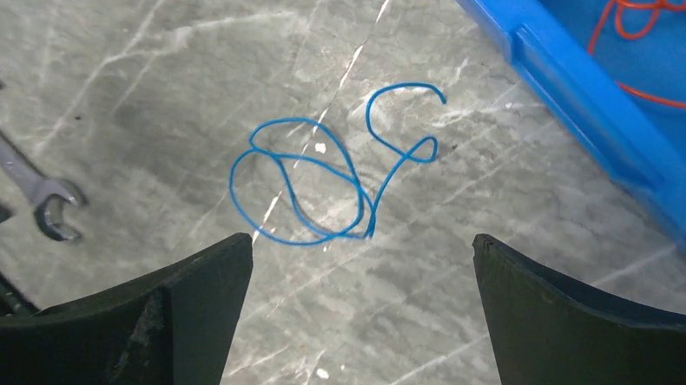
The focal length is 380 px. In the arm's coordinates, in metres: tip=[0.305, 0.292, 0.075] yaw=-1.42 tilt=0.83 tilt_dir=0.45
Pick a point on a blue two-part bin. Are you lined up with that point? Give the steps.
Blue two-part bin: at (663, 148)
Going straight down, the gripper lands at: (402, 218)
Error right in the image ≈ 0.104 m
Error up in the image ≈ 0.036 m
Image right, in the arm's axes = (cos(yaw), sin(yaw)) = (cos(-1.42), sin(-1.42)) = (0.150, -0.989)
Image up, in the arm's axes = (-sin(yaw), cos(yaw)) = (0.989, 0.150)
Move = error right × image right + error up × image up = 0.104 × (0.150, -0.989) + 0.036 × (0.989, 0.150) = (0.051, -0.097) m
Target = tip + move = (0.305, 0.292) + (0.051, -0.097) = (0.356, 0.195) m
Length of the move = √(0.051² + (-0.097)²) = 0.110 m
Lined up (within 0.02 m)? 0.110 ≥ 0.02, so no
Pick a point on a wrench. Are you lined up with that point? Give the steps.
Wrench: at (47, 192)
Going straight down, the gripper lands at: (402, 218)
Error right in the image ≈ -0.276 m
Error up in the image ≈ 0.009 m
Image right, in the arm's axes = (cos(yaw), sin(yaw)) = (cos(-1.42), sin(-1.42)) = (0.150, -0.989)
Image up, in the arm's axes = (-sin(yaw), cos(yaw)) = (0.989, 0.150)
Move = error right × image right + error up × image up = -0.276 × (0.150, -0.989) + 0.009 × (0.989, 0.150) = (-0.032, 0.274) m
Target = tip + move = (0.305, 0.292) + (-0.032, 0.274) = (0.273, 0.566) m
Length of the move = √((-0.032)² + 0.274²) = 0.276 m
Lined up (within 0.02 m)? 0.276 ≥ 0.02, so no
